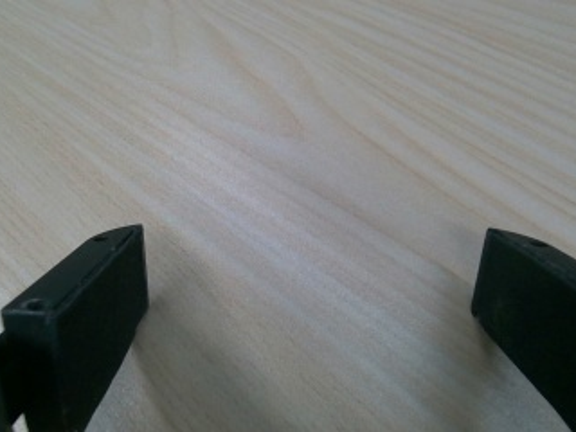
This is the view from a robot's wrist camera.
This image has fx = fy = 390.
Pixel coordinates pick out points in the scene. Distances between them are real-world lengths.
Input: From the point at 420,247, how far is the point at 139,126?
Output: 96 mm
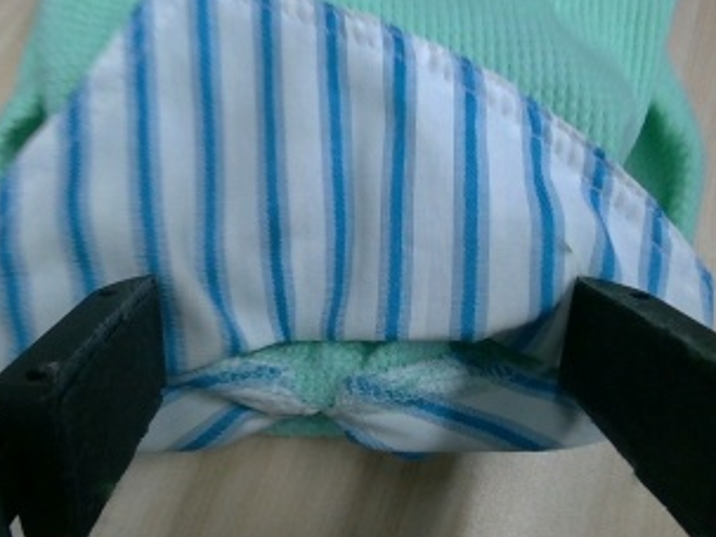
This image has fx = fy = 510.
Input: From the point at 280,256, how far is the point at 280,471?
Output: 55 mm
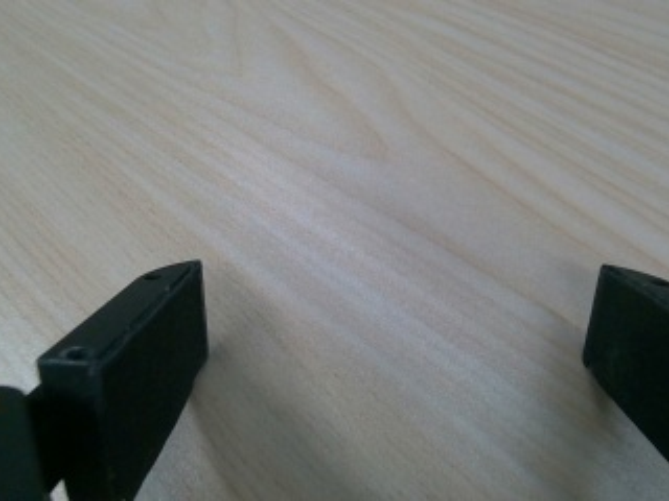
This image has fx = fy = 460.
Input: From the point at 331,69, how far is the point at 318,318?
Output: 83 mm
